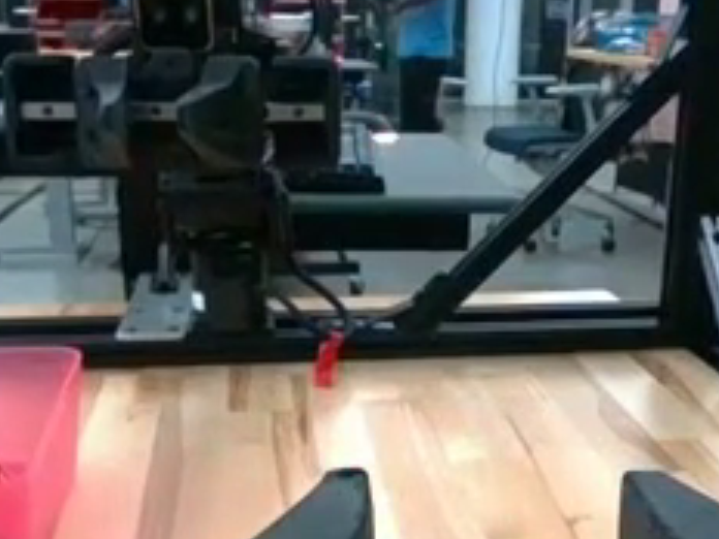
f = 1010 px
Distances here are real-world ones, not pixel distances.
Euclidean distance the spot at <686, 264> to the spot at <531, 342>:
14 cm
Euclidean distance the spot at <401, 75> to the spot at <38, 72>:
372 cm
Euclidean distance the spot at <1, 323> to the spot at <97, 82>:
30 cm
